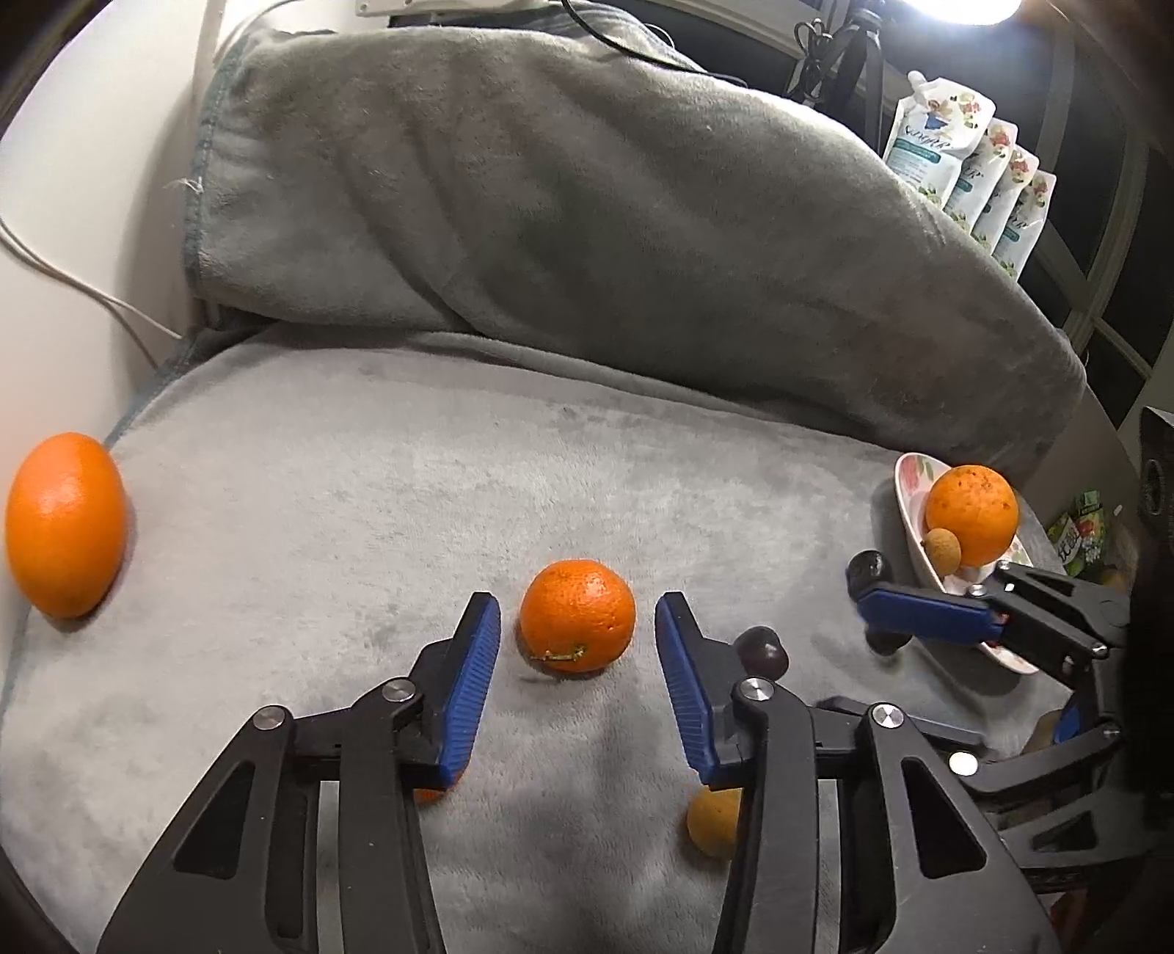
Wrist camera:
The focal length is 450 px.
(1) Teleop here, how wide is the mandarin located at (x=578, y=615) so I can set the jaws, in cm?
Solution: 3.6 centimetres
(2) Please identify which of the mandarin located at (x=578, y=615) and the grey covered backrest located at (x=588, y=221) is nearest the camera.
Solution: The mandarin
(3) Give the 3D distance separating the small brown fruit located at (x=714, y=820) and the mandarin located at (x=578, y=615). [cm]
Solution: 7.6 centimetres
